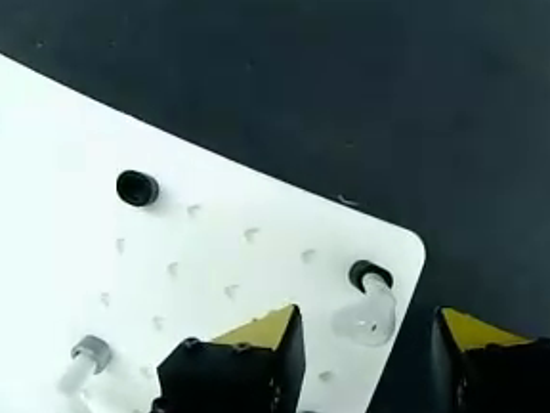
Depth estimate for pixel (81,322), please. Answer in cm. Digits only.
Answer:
12.9
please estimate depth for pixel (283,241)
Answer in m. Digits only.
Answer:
0.133
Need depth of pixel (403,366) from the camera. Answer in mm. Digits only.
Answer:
146
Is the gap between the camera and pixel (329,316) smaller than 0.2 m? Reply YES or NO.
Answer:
YES
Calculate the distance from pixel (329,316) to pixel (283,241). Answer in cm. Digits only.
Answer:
3.0
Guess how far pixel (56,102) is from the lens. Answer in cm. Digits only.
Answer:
12.6
